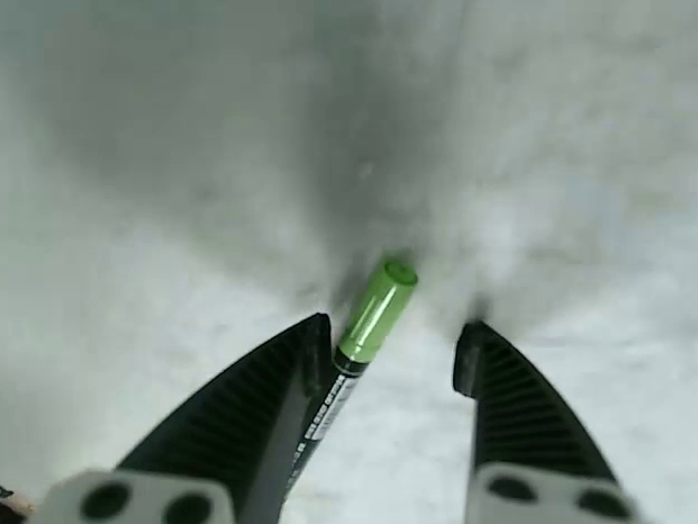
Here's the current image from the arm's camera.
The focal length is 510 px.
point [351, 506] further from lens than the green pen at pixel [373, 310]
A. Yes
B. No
A.
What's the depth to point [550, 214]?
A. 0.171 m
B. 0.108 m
B.
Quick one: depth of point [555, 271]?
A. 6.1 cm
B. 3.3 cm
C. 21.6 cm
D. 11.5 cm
D.
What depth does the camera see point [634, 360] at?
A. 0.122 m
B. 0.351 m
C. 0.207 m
A.
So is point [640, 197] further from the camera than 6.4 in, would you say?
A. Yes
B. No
B.
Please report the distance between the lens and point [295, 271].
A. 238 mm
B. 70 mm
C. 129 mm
C.
